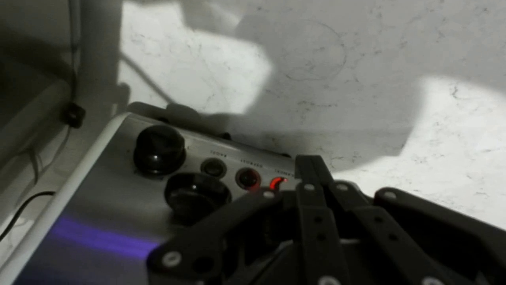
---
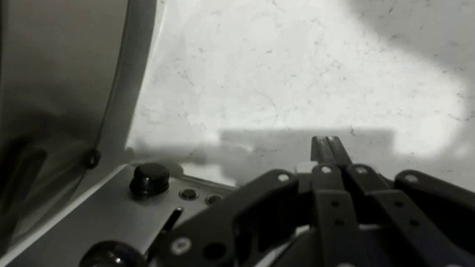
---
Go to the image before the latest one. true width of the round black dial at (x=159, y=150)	2.9 centimetres
